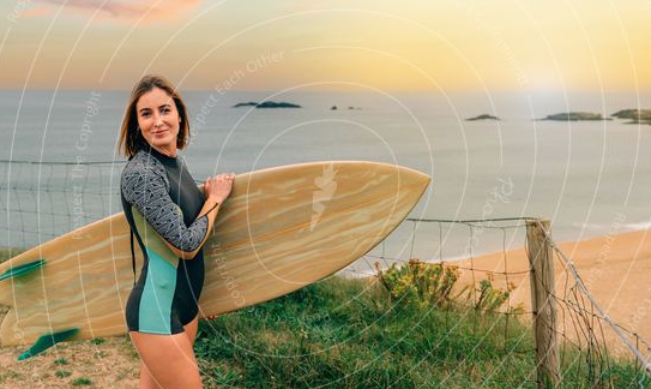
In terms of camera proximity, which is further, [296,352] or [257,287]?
[296,352]

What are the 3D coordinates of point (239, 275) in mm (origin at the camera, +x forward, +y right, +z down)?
(3466, -407, 381)

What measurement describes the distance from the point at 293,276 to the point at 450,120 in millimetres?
12058

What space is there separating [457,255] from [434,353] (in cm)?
519

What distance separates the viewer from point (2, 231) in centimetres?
960

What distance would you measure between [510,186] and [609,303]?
4794 mm

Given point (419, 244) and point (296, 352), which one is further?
point (419, 244)

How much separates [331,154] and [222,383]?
585 centimetres

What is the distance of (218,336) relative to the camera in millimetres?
5305

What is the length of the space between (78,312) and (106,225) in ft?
1.56

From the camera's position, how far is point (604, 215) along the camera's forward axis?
11.9m

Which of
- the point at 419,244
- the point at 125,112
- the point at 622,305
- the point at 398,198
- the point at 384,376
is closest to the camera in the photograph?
the point at 125,112

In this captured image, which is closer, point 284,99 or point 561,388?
point 561,388

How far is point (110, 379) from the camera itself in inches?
200

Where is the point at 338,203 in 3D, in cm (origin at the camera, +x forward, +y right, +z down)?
(349, 6, 4)

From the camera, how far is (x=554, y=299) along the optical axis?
12.1ft

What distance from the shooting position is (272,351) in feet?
16.1

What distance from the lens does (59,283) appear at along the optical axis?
3.59 meters

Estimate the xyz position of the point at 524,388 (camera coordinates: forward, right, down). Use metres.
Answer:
(3.91, 1.06, 1.03)

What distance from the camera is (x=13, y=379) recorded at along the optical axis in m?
5.10

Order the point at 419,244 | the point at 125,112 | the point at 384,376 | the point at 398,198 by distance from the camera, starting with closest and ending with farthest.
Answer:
1. the point at 125,112
2. the point at 398,198
3. the point at 384,376
4. the point at 419,244

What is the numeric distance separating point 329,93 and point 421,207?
524 centimetres

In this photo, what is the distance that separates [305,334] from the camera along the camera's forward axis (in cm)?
482
